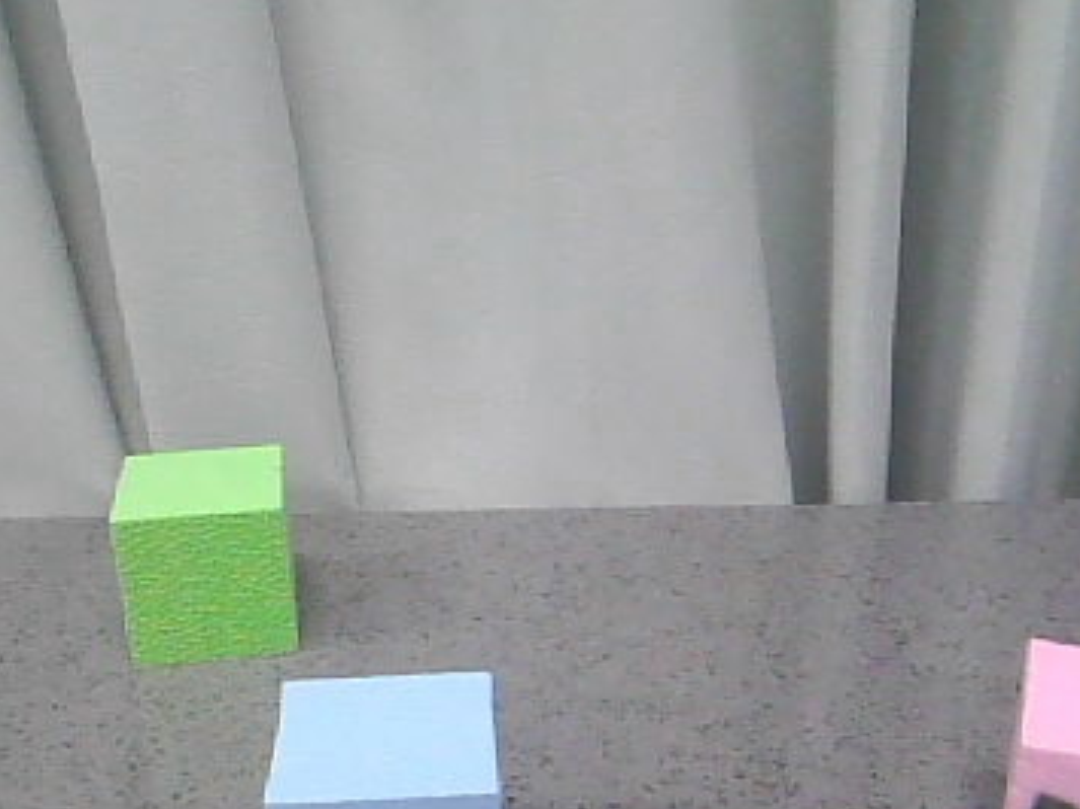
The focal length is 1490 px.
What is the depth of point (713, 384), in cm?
64.8
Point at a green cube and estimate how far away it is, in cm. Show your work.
Position in the image: (202, 536)
Opposite edges: (192, 452), (213, 658)
Apparent span = sqrt((213 - 192)^2 + (658 - 452)^2) = 207 px
Physical span ≈ 8.0 cm
Distance = focal length * physical span / apparent span = 1490 * 8.0 / 207 = 57.6 cm
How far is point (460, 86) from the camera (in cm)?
60.4
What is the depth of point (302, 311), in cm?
63.0
